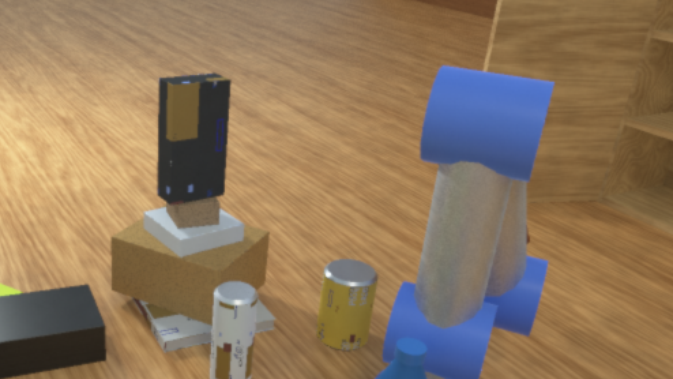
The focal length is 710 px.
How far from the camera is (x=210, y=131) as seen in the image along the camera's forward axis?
3.158ft

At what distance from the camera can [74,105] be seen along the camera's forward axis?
75.18 inches

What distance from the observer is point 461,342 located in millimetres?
790

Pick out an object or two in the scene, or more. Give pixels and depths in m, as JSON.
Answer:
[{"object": "box", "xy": [195, 213], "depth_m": 0.982}]

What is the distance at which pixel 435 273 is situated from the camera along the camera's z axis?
2.569 ft

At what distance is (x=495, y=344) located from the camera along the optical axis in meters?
1.064

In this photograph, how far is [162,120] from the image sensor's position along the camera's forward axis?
93.8cm

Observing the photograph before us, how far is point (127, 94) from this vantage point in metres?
2.062

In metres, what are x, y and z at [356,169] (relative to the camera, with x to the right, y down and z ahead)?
(0.043, -0.045, 1.680)

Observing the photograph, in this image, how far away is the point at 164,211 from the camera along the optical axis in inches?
40.35
